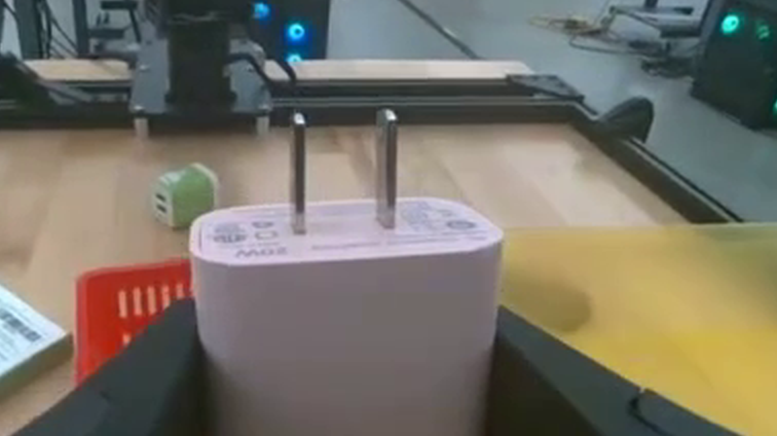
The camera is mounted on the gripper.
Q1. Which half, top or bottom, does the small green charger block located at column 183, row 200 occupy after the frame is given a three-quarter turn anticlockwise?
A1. top

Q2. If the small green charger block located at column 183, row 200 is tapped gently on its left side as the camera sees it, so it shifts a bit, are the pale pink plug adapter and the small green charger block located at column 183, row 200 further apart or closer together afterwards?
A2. closer together

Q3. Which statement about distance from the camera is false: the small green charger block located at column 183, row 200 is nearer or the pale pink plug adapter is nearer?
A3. the small green charger block is nearer

